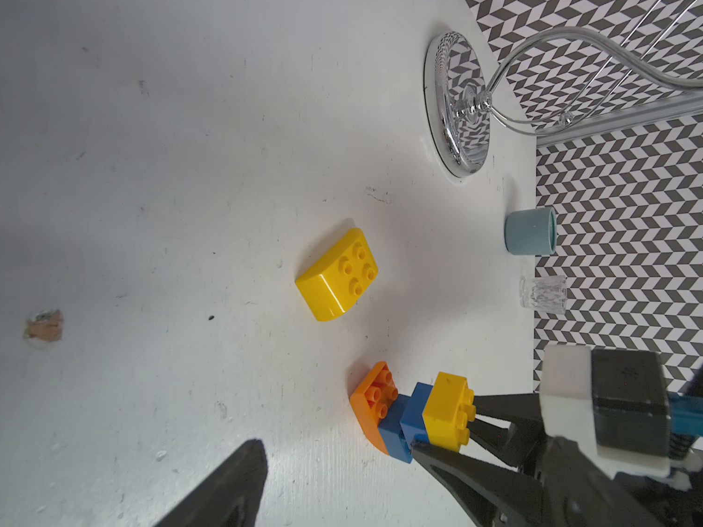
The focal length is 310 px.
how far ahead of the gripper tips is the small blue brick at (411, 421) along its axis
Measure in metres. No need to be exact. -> 0.09 metres or so.
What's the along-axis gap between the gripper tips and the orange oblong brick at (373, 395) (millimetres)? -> It's 109 millimetres.
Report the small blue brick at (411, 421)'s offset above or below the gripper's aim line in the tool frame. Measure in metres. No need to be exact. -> The up/down move of the end effector in its own frame that lines it up with the small blue brick at (411, 421) is 0.10 metres down.
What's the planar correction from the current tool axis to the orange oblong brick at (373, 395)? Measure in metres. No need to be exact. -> Move the gripper 0.01 metres to the left and 0.10 metres down.
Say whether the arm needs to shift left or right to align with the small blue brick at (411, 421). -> Easy: right.
